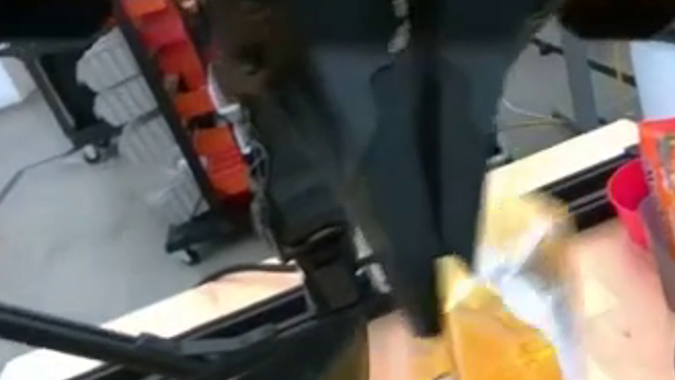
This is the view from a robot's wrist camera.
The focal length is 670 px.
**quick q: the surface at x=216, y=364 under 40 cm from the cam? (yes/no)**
No

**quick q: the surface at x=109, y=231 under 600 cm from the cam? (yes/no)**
Yes

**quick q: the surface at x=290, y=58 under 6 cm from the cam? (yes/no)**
No

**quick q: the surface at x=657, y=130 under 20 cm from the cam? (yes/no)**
No

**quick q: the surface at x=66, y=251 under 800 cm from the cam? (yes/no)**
Yes

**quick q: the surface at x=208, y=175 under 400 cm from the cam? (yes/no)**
Yes

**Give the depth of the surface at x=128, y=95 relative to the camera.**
It's 265 cm away.

